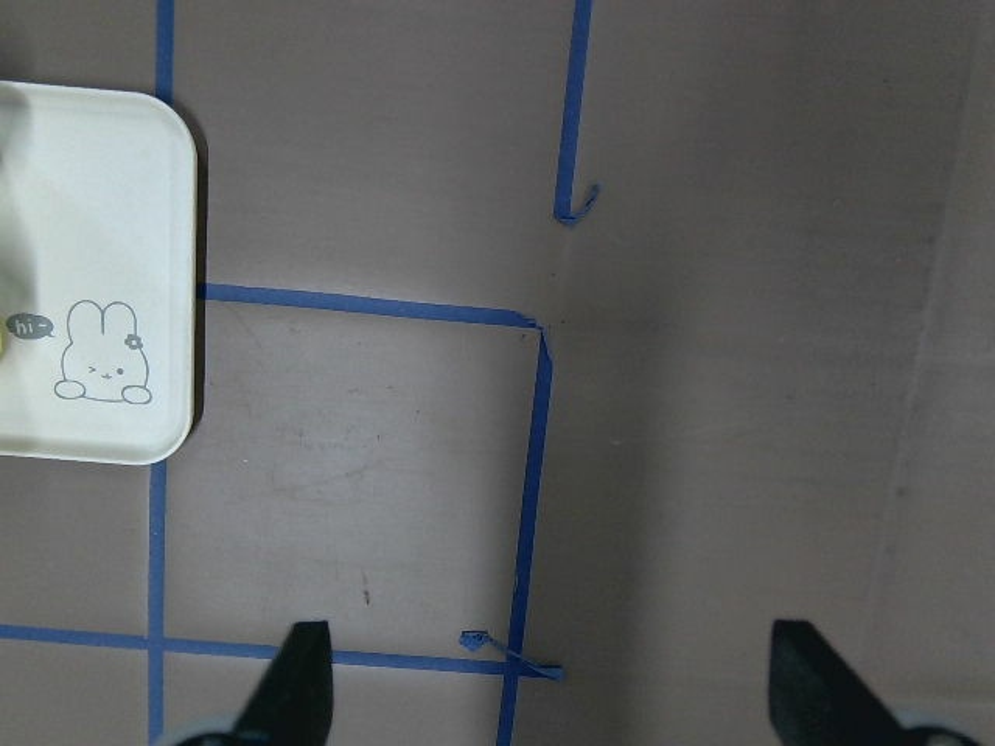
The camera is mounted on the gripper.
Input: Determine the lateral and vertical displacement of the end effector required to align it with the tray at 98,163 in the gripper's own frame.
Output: Move the gripper 25.3 centimeters left and 15.2 centimeters up.
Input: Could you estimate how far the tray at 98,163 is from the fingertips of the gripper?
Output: 41.0 centimeters, roughly.
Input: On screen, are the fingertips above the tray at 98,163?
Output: No.
